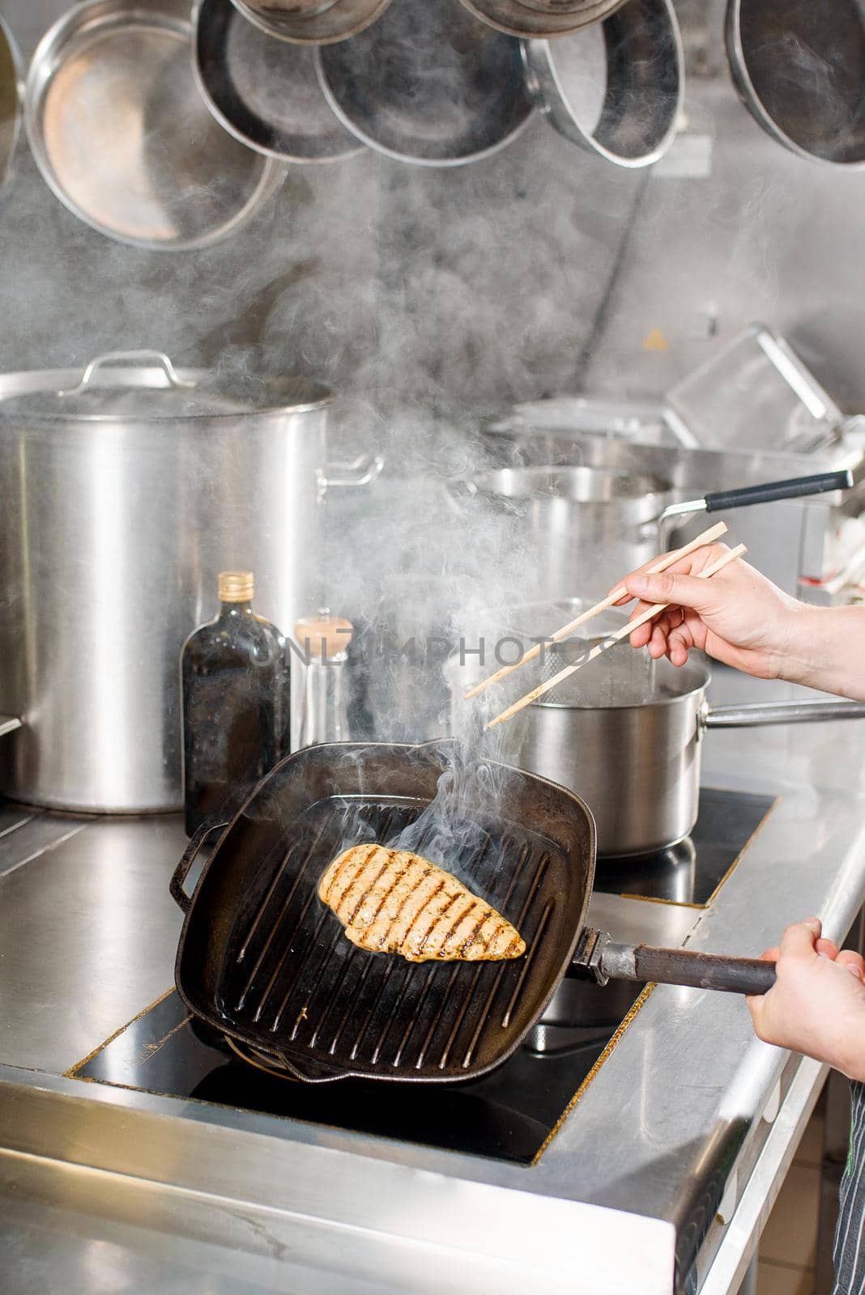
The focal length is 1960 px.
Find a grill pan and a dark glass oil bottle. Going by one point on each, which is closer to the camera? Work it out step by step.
Grill pan: pixel (373, 995), depth ≈ 130.3 cm
Dark glass oil bottle: pixel (232, 703), depth ≈ 158.5 cm
Depths: 130.3 < 158.5
Closer to the camera: grill pan
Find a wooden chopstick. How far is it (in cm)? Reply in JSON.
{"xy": [611, 640], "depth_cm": 149.0}
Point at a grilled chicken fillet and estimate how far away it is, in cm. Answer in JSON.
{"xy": [412, 910], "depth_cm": 132.9}
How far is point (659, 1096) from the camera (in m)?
1.26
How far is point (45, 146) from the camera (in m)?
1.84
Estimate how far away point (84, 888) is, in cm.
151.3
